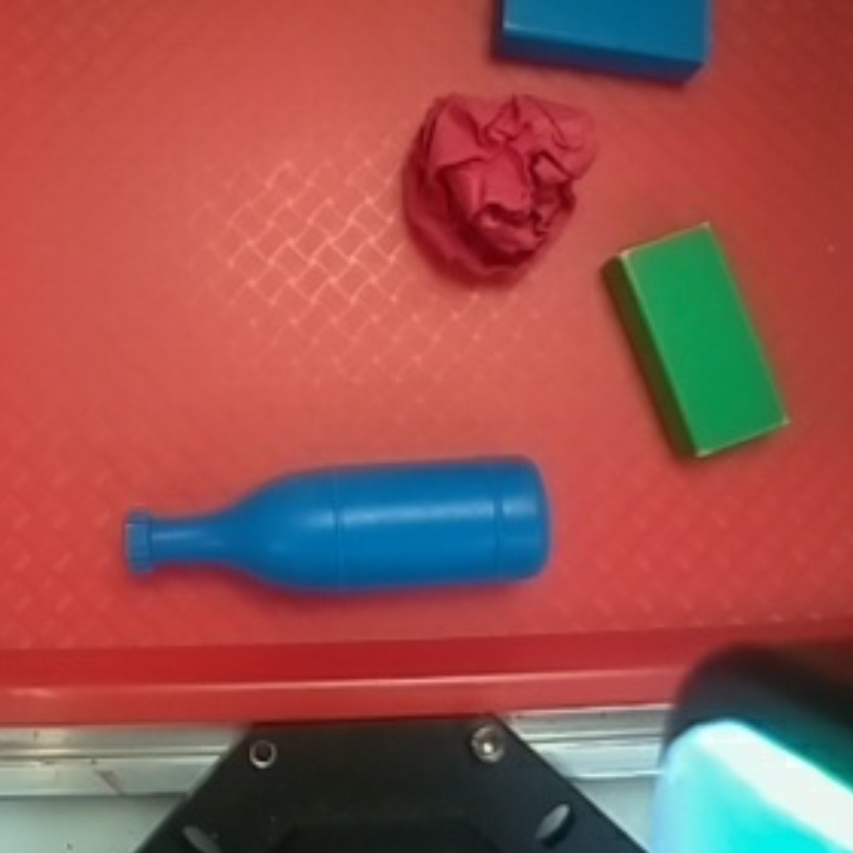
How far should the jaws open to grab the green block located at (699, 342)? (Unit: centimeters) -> My estimate is 3.4 cm.
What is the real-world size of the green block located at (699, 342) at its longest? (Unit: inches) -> 2.4 in end to end.
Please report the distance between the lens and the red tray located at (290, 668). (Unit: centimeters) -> Around 27.3 cm.
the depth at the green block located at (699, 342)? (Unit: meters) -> 0.279 m.
